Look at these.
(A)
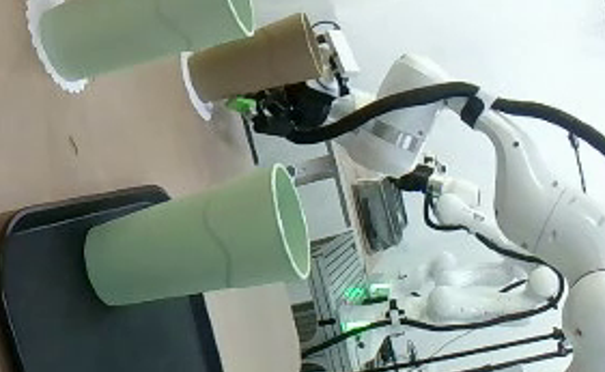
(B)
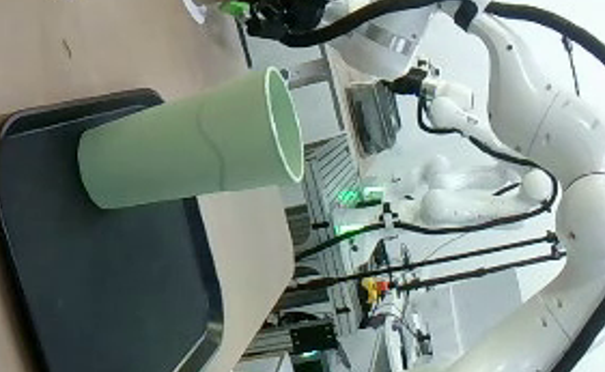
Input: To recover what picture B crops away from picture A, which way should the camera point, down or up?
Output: up
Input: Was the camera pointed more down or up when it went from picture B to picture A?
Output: up
